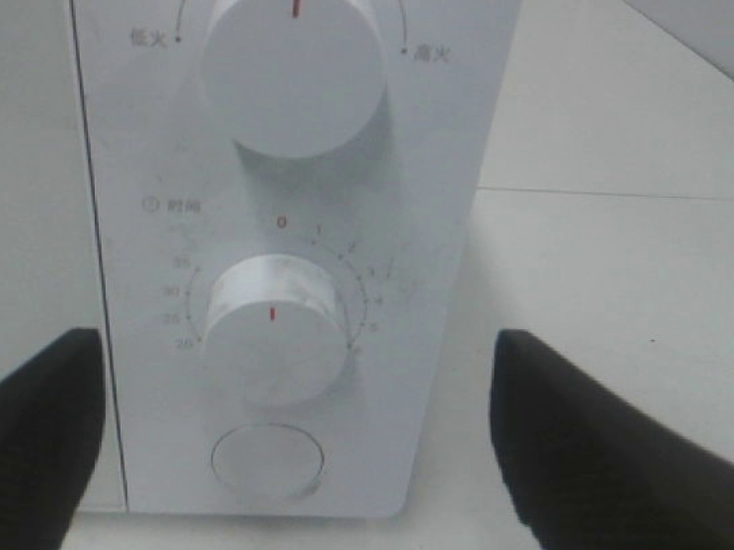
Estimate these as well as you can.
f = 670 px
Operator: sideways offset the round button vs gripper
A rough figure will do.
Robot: Roughly 10 mm left for the round button.
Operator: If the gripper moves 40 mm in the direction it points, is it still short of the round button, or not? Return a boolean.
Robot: True
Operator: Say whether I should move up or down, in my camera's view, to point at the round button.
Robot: Down from the camera's view.
